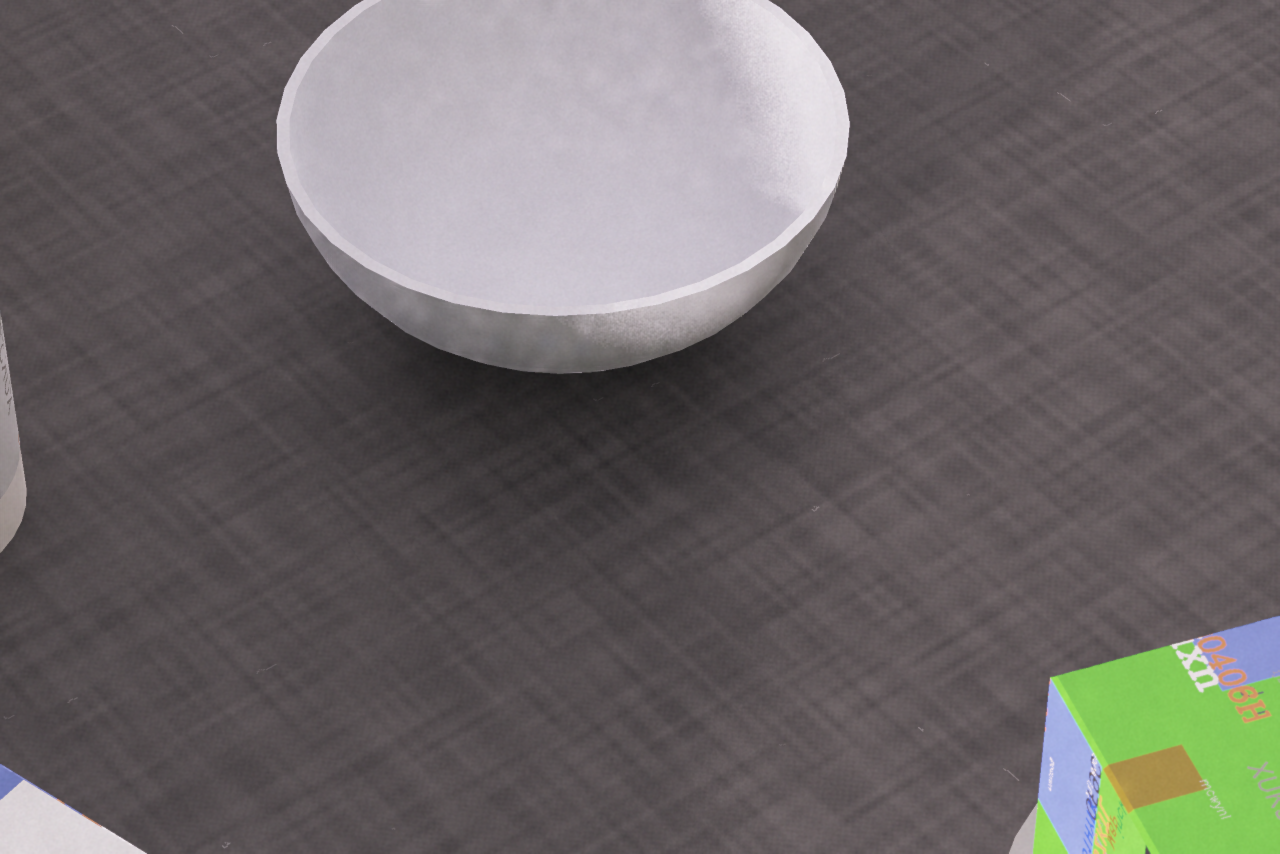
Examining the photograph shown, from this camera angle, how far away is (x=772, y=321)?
1.003 metres

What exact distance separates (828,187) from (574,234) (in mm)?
81

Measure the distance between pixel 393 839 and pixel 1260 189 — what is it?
29.6 cm

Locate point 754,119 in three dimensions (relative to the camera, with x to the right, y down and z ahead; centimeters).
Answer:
(2.8, -7.6, 102.2)

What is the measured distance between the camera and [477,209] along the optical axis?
3.367ft

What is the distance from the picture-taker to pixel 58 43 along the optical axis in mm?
1080

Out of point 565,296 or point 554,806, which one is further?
point 565,296

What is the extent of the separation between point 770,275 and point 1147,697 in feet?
1.093

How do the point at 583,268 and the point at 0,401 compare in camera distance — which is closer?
the point at 0,401

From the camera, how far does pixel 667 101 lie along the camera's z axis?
3.399 ft

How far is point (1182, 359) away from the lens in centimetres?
99.3

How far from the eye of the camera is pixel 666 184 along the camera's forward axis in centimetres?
103.1

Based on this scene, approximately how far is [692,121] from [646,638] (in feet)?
0.532

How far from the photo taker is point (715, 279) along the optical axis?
94.3 centimetres

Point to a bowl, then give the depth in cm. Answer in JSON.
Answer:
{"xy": [563, 169], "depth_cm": 103.6}

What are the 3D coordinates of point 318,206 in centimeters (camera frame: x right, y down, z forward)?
(-7.7, -5.3, 99.1)

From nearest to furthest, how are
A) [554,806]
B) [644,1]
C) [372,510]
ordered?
[554,806]
[372,510]
[644,1]

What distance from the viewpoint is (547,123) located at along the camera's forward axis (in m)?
1.040
